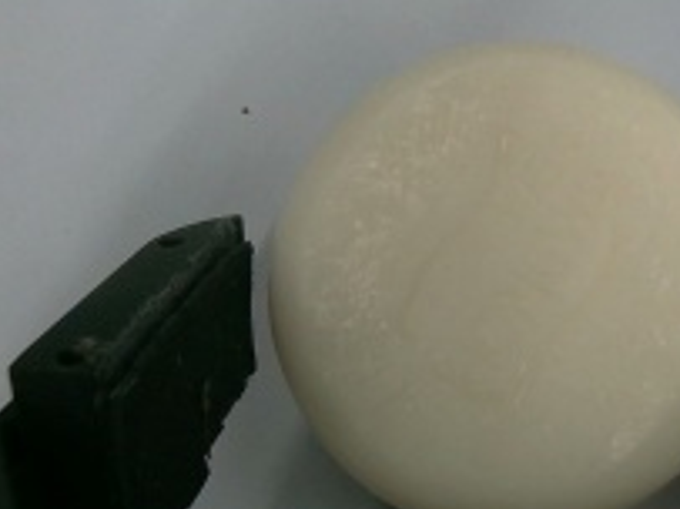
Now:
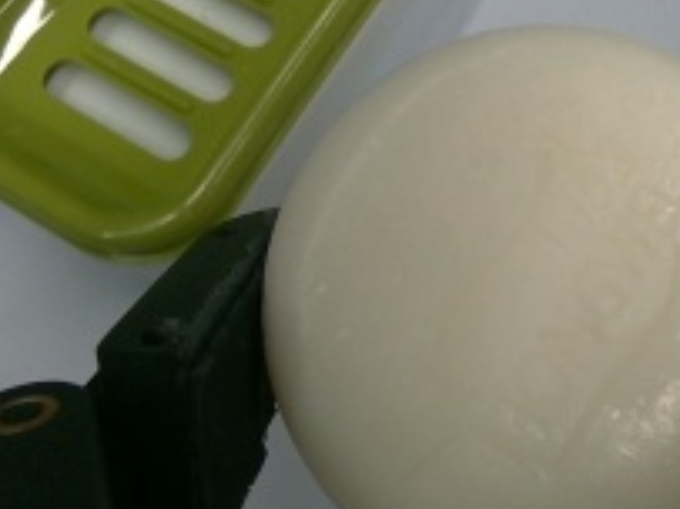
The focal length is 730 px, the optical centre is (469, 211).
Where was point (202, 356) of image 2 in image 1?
on the gripper
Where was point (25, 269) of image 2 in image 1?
out of view
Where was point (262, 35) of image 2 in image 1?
out of view
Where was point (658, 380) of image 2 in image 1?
moved
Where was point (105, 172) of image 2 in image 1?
out of view
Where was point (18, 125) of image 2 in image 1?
out of view
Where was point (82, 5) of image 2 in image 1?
out of view
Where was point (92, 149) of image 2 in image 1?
out of view
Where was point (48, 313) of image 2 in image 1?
out of view
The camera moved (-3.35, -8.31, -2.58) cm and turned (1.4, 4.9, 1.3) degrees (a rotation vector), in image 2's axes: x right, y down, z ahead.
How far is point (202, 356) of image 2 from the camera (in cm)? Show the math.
Same point in image 1: it moves with the camera, so can't triangulate
Depth by eye ~ 6.8 cm
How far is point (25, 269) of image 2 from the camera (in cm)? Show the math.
Same point in image 1: out of view, so can't triangulate
Depth by eye ~ 17.3 cm
